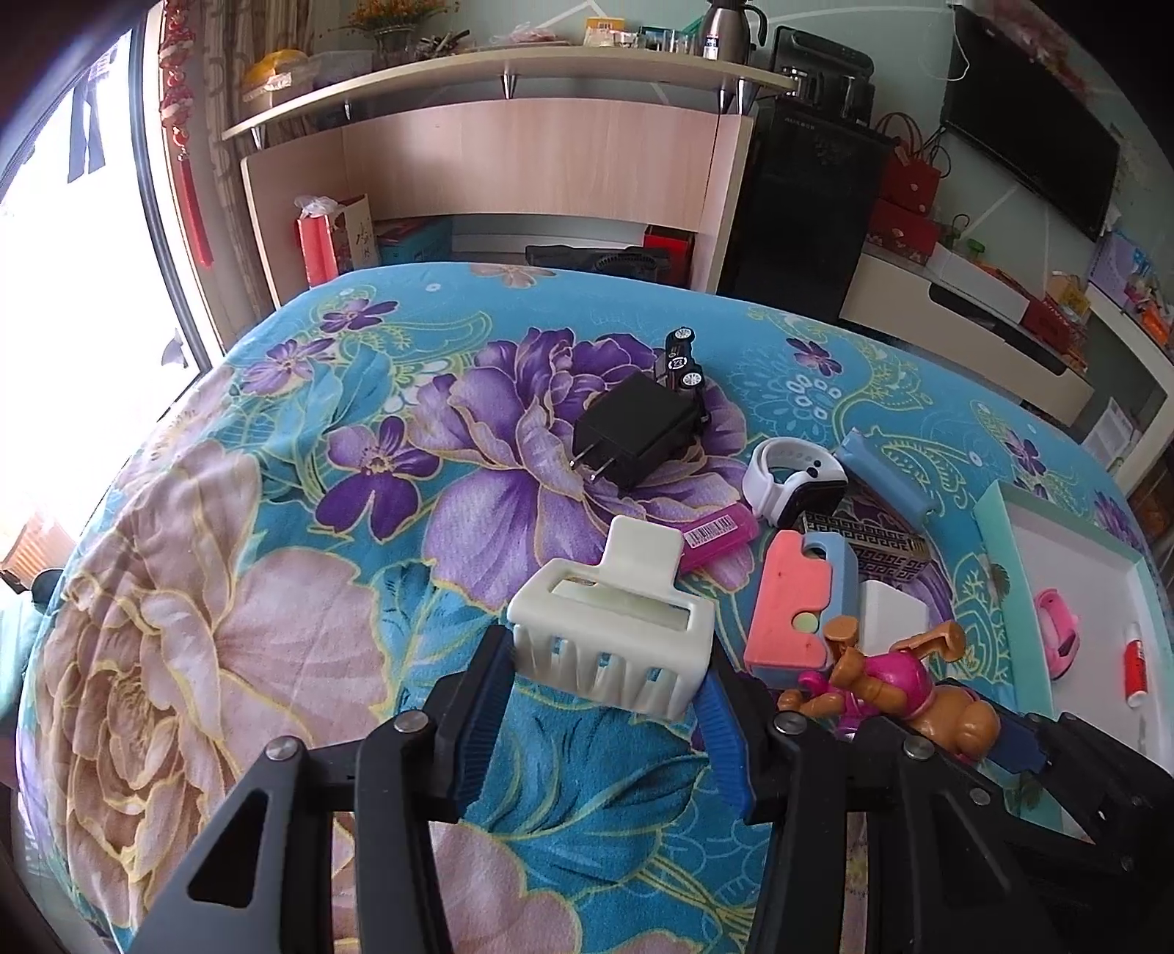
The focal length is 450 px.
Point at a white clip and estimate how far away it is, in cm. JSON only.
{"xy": [609, 634], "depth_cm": 10.4}
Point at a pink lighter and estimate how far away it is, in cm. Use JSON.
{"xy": [715, 534], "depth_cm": 19.1}
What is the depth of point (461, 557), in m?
0.187
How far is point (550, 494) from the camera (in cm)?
20.9
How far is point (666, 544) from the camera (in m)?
0.133
